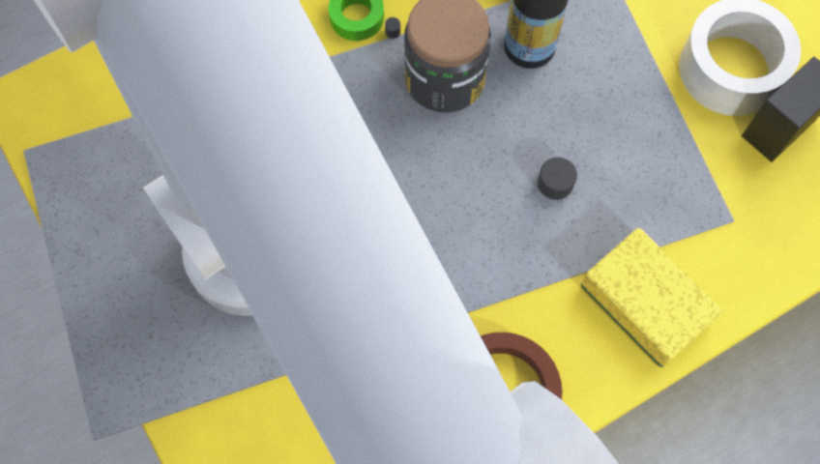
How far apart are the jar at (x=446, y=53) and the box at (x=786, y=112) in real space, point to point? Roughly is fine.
32cm

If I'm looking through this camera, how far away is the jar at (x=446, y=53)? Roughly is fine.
92cm

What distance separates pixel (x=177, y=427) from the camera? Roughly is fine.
90cm

